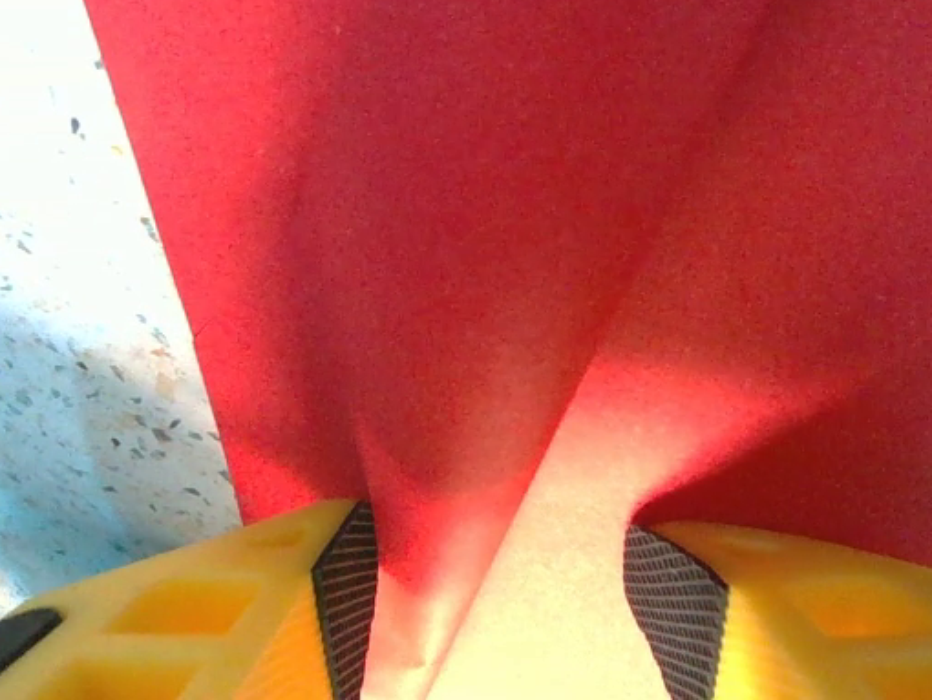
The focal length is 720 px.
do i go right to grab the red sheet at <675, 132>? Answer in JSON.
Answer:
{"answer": true}
